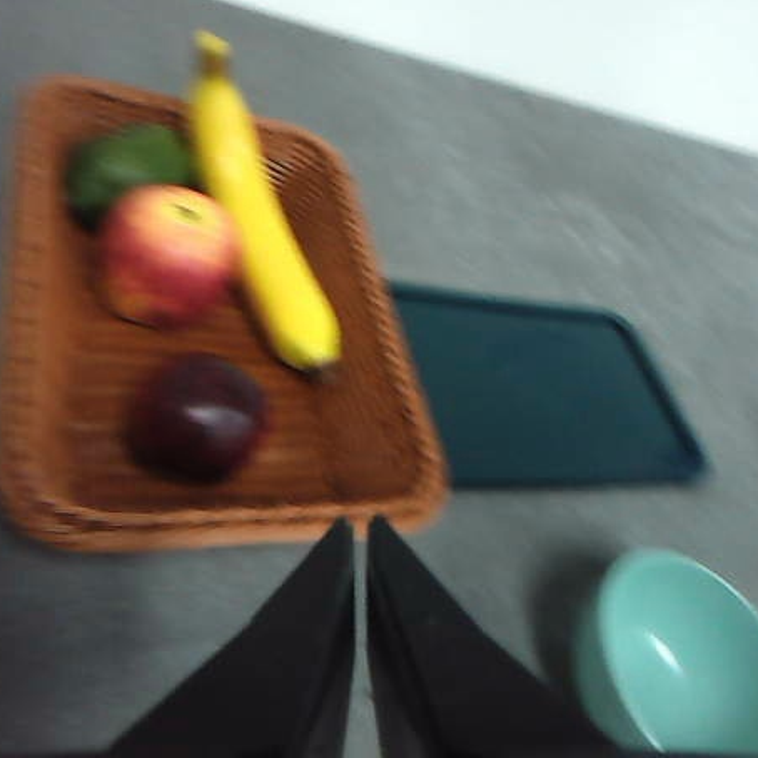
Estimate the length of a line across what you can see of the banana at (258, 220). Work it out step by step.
True size ≈ 17.8 cm
Opposite edges: (198, 69), (316, 367)
Size in pixels = √((316 − 198)² + (367 − 69)²) = 321 px
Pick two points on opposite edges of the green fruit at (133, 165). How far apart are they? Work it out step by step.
True size ≈ 7.5 cm
Opposite edges: (67, 194), (188, 142)
Size in pixels = √((188 − 67)² + (194 − 142)²) = 132 px
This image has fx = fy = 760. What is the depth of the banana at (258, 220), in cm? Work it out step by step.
Distance = focal length × true size ÷ size in pixels = 760 × 17.8 ÷ 321 = 42.1 cm
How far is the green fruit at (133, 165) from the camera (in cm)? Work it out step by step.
Distance = focal length × true size ÷ size in pixels = 760 × 7.5 ÷ 132 = 43.2 cm
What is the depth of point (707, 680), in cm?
41.6
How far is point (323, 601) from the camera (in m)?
0.094
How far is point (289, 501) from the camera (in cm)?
38.2
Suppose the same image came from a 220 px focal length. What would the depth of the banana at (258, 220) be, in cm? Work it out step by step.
Distance = focal length × true size ÷ size in pixels = 220 × 17.8 ÷ 321 = 12.2 cm
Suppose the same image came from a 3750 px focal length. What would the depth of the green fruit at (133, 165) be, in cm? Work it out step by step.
Distance = focal length × true size ÷ size in pixels = 3750 × 7.5 ÷ 132 = 213.1 cm
